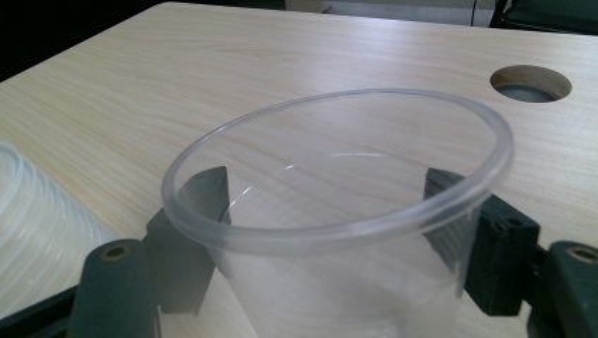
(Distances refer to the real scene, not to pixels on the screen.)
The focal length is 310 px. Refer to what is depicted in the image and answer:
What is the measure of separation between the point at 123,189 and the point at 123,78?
0.615ft

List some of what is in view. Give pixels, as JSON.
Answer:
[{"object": "single clear cup", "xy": [339, 233]}]

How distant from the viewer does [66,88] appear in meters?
0.349

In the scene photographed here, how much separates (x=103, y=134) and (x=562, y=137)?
1.134 ft

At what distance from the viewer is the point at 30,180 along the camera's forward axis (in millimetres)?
94

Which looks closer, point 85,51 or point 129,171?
point 129,171

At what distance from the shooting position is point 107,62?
0.382 metres

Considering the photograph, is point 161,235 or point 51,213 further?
point 51,213

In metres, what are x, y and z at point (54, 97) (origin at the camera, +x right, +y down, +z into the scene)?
(-0.271, -0.080, 0.338)

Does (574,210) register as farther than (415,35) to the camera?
No

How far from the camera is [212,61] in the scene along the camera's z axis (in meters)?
0.338

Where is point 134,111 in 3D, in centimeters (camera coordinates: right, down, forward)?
(-15.5, -5.5, 28.9)

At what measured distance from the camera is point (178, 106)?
0.930 feet

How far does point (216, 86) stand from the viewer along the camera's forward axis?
297 millimetres

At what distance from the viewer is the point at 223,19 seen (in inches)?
16.65

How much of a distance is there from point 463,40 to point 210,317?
0.306 metres

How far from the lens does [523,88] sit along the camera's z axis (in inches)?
9.57

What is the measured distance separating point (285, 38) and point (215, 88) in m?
0.109
